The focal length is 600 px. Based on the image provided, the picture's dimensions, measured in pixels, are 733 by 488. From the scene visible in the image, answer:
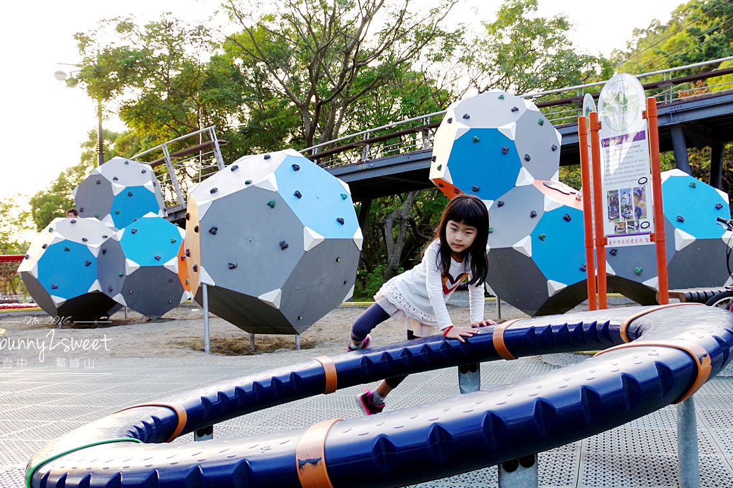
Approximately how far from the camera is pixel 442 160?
8836 millimetres

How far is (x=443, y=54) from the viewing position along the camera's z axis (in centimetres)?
2154

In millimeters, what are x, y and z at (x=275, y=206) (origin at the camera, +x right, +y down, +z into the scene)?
(-1221, -501, 7992)

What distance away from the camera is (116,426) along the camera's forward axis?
7.43 feet

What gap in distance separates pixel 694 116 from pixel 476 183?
9269 mm

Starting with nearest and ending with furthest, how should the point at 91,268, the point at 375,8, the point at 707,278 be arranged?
1. the point at 707,278
2. the point at 91,268
3. the point at 375,8

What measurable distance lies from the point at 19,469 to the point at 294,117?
2101 centimetres

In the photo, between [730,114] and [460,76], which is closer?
[730,114]

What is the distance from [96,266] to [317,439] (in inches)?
514

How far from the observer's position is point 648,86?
12.9m

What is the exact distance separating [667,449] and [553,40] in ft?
72.4

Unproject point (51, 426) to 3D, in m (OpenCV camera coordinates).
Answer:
(-2.19, 1.27, 4.19)

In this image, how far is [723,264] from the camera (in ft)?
28.5

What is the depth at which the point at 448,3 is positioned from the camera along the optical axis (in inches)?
809

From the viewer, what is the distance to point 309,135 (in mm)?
22391

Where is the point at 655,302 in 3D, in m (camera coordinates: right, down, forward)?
(4.28, 0.86, 8.87)

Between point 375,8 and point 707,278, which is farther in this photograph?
point 375,8

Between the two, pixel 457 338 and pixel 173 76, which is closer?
pixel 457 338

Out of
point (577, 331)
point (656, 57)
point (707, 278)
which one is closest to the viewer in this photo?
point (577, 331)

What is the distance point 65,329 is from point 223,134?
1262 cm

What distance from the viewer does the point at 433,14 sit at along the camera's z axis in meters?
20.7

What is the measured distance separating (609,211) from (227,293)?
199 inches

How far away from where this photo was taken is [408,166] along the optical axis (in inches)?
679
